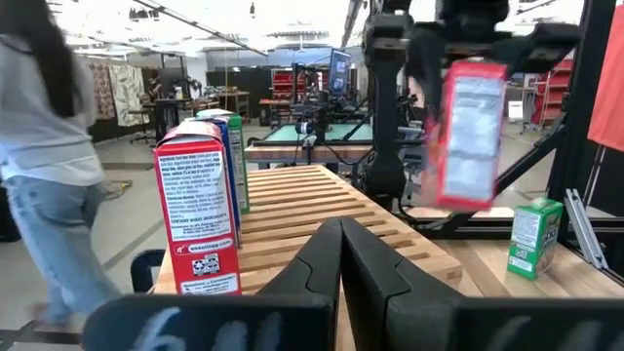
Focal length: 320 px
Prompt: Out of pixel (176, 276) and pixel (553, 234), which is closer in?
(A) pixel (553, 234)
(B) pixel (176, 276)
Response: (B)

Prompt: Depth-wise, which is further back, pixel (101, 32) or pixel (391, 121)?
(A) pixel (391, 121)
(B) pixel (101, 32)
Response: (B)

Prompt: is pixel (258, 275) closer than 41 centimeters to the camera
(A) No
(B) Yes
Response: (B)

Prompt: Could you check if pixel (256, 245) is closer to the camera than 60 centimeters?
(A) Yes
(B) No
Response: (A)

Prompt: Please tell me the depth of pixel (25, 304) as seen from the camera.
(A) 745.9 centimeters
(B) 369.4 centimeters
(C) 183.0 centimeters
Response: (C)

